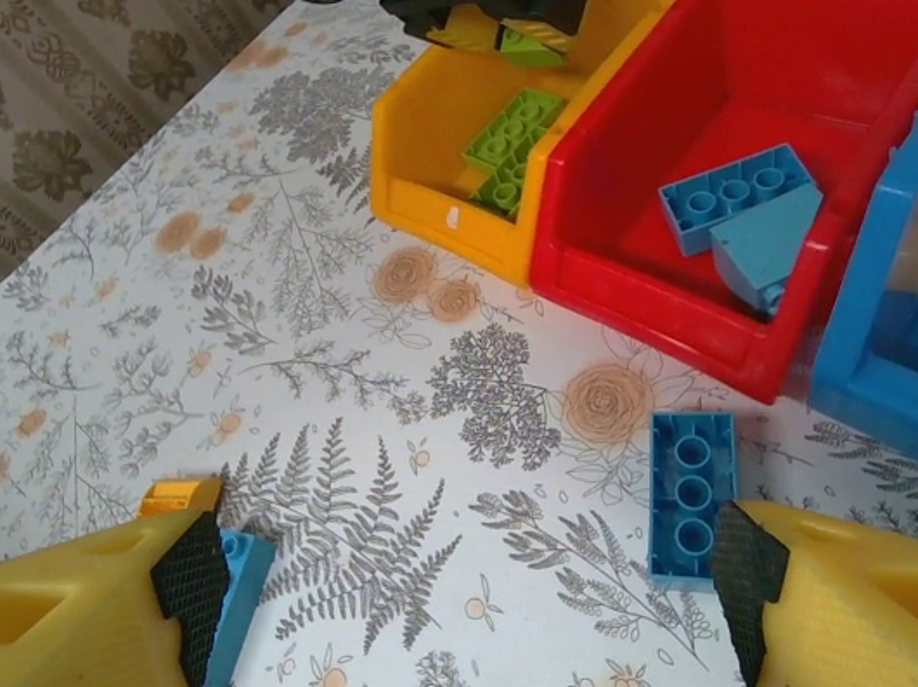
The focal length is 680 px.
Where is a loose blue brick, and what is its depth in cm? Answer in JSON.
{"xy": [691, 492], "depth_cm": 25.6}
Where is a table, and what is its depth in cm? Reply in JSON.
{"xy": [335, 385], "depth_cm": 37.0}
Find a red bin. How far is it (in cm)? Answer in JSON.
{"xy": [716, 90], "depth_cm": 36.4}
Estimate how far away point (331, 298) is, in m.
0.410
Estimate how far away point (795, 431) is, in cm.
27.0
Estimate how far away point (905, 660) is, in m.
0.056
